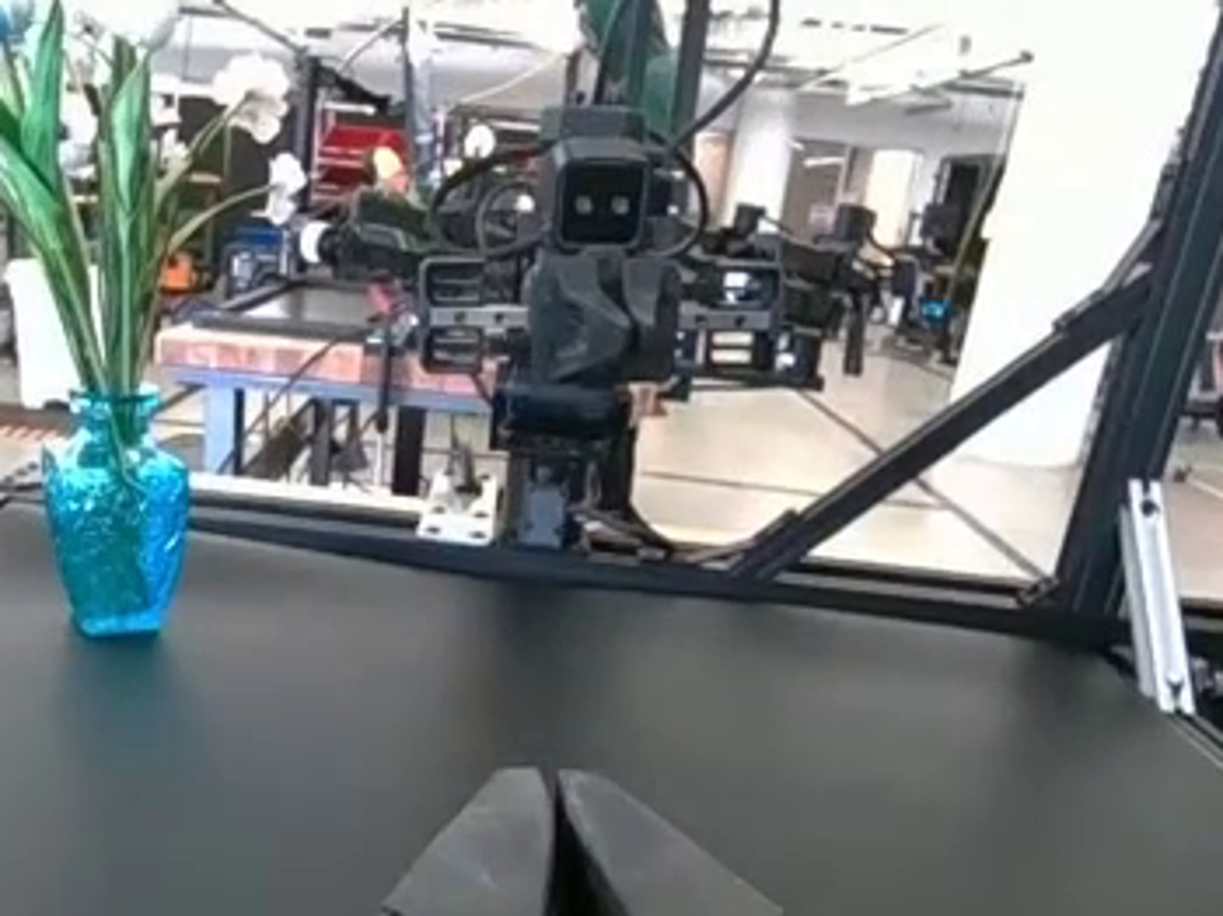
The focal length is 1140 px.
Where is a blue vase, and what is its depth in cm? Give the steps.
Location: (117, 484)
Edge pixels: (106, 397), (132, 633)
Span in pixels = √((132 - 106)² + (633 - 397)²) = 237 px
True span ≈ 12.4 cm
Distance from the camera = focal length · true span / span in pixels = 1140 · 12.4 / 237 = 59.6 cm
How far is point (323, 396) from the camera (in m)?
1.80
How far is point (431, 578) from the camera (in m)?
0.74
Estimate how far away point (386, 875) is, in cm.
42.1
